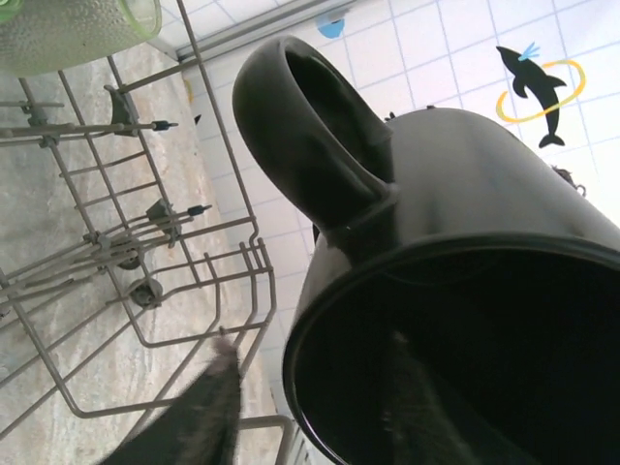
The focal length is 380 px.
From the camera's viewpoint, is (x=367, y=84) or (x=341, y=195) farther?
(x=367, y=84)

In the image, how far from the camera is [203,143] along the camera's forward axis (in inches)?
28.97

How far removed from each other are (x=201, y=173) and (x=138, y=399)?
14.31 inches

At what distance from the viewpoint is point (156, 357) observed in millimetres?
414

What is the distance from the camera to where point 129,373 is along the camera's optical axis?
0.371 m

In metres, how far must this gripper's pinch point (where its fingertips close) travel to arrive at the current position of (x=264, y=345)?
0.679

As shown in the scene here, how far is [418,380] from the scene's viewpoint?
0.241 ft

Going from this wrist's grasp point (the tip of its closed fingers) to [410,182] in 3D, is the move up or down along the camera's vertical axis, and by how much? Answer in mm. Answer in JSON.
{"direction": "up", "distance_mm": 45}

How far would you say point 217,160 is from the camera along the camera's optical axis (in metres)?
0.733

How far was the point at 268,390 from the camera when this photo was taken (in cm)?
67.6

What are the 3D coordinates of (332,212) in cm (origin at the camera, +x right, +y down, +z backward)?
(0.6, -0.5, -9.0)

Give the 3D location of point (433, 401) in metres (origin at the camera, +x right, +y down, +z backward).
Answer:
(0.022, 0.029, -0.066)

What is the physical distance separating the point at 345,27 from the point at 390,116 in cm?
17.5

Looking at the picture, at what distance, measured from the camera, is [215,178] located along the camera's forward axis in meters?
0.737

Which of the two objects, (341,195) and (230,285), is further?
(230,285)

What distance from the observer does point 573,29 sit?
0.588m

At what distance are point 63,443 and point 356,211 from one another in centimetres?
33.0

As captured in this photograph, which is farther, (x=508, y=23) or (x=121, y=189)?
(x=508, y=23)

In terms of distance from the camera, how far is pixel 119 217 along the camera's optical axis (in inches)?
16.34

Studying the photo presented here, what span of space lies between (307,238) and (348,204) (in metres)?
0.624

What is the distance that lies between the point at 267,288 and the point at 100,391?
428 mm

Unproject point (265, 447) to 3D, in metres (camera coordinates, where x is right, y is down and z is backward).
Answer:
(-0.069, 0.340, -0.603)

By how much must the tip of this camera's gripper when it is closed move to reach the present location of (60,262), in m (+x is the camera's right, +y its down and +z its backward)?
(-0.215, -0.009, -0.228)

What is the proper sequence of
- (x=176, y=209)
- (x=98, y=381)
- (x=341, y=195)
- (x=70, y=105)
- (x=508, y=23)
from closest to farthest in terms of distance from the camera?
(x=341, y=195)
(x=98, y=381)
(x=70, y=105)
(x=176, y=209)
(x=508, y=23)

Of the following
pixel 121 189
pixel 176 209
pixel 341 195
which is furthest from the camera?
pixel 176 209

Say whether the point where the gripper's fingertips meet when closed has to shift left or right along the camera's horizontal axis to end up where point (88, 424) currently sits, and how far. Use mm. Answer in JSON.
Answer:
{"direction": "left", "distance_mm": 186}
